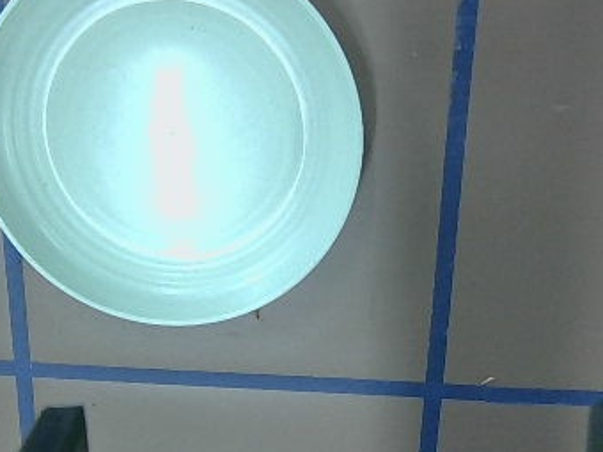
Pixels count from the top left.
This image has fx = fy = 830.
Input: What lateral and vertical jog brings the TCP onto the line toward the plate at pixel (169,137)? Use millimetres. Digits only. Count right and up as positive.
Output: -74, 24
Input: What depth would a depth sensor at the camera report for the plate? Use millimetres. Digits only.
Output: 431
